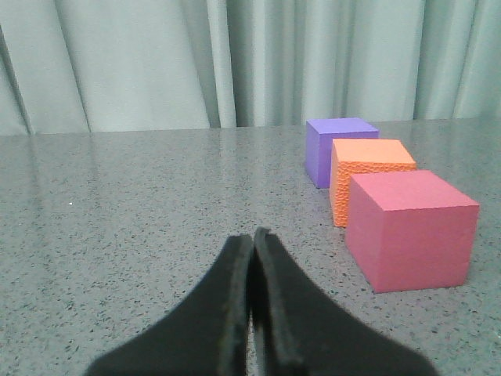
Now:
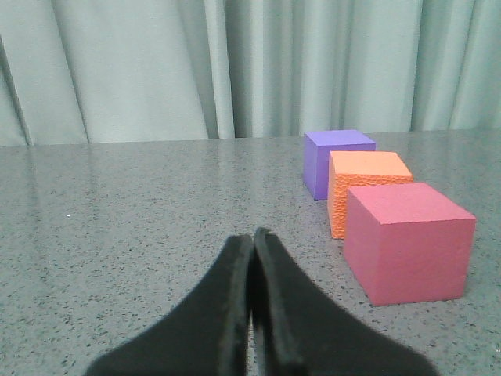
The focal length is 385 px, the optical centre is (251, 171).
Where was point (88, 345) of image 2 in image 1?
[92, 330]
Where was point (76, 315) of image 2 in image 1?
[79, 301]
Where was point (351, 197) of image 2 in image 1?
[354, 185]
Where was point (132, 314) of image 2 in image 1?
[135, 300]
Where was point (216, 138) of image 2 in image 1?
[217, 127]
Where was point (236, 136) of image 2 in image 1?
[238, 125]
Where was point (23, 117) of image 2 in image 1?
[24, 106]
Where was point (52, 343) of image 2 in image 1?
[55, 329]
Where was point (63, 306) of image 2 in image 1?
[65, 293]
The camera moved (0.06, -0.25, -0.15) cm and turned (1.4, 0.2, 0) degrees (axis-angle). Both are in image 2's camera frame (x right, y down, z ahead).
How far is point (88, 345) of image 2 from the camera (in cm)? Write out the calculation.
Match in image 1: (92, 330)
Lens distortion: small
Without the rotation = (92, 330) rotated by (-1.4, -0.2, 0) degrees = (89, 341)
Disparity in y = 341 - 345 = -4 px, too small to triangulate
Depth: about 22.4 cm
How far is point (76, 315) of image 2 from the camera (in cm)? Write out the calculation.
Match in image 1: (79, 301)
Lens distortion: small
Without the rotation = (79, 301) rotated by (-1.4, -0.2, 0) degrees = (76, 312)
Disparity in y = 312 - 315 = -3 px, too small to triangulate
Depth: about 24.8 cm
